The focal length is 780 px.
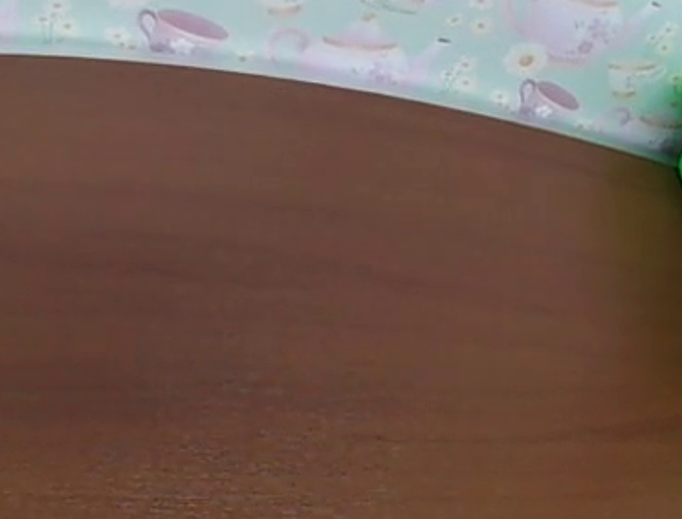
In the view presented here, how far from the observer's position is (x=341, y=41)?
576mm

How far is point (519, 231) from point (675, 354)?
15.2 centimetres

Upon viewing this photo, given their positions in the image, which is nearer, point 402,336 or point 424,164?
point 402,336

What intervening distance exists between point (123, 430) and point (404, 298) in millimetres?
190

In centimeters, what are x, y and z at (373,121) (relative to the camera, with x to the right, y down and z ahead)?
(2.4, -9.9, 55.3)

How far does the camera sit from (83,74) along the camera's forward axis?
0.490 m

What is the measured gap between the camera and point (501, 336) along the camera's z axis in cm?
48.1

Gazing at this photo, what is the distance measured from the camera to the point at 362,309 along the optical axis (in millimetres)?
454

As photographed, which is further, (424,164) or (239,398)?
(424,164)

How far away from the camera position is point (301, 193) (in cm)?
49.0

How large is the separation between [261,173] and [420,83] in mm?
199

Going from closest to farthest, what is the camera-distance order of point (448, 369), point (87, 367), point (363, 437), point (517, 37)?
point (87, 367), point (363, 437), point (448, 369), point (517, 37)

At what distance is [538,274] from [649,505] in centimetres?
17.4

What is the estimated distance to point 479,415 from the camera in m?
0.440

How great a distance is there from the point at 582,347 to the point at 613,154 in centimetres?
22.6

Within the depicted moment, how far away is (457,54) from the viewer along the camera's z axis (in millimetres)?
600

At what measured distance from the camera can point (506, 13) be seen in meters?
0.571

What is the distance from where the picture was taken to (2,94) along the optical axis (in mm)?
459

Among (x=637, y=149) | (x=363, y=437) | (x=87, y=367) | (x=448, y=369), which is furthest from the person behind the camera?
(x=637, y=149)

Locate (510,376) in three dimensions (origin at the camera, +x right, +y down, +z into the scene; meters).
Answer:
(0.105, 0.070, 0.465)

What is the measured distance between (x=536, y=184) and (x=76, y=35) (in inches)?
14.15

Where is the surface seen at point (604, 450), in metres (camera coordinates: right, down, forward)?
(0.170, 0.115, 0.460)

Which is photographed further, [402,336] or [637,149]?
[637,149]
